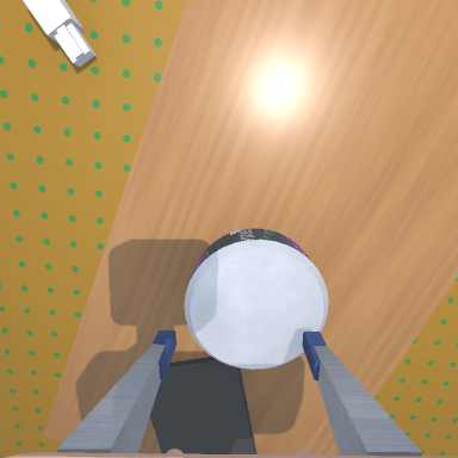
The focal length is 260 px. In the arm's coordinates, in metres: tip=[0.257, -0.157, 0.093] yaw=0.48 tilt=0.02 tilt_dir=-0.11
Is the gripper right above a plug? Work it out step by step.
Plug: at (62, 28)
Going straight down, the gripper lands at: (239, 328)
Error right in the picture ~ -0.092 m
Error up in the picture ~ 0.161 m
Picture right, in the arm's axes = (cos(yaw), sin(yaw)) = (cos(0.48), sin(0.48)) = (0.887, 0.462)
Picture up, in the arm's axes = (-sin(yaw), cos(yaw)) = (-0.462, 0.887)
Move = error right * picture right + error up * picture up = -0.092 * (0.887, 0.462) + 0.161 * (-0.462, 0.887) = (-0.156, 0.100) m
Goal = tip + move = (0.257, -0.157) + (-0.156, 0.100) = (0.101, -0.057) m
Length of the move = sqrt((-0.156)**2 + 0.100**2) = 0.185 m
Lined up (within 0.02 m)? 0.185 >= 0.02, so no
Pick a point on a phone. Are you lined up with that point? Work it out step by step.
Phone: at (203, 409)
Going straight down, the gripper lands at: (239, 328)
Error right in the picture ~ -0.026 m
Error up in the picture ~ -0.089 m
Picture right, in the arm's axes = (cos(yaw), sin(yaw)) = (cos(0.48), sin(0.48)) = (0.887, 0.462)
Picture up, in the arm's axes = (-sin(yaw), cos(yaw)) = (-0.462, 0.887)
Move = error right * picture right + error up * picture up = -0.026 * (0.887, 0.462) + (-0.089) * (-0.462, 0.887) = (0.018, -0.091) m
Goal = tip + move = (0.257, -0.157) + (0.018, -0.091) = (0.275, -0.248) m
Length of the move = sqrt(0.018**2 + (-0.091)**2) = 0.093 m
Lined up (within 0.02 m)? 0.093 >= 0.02, so no
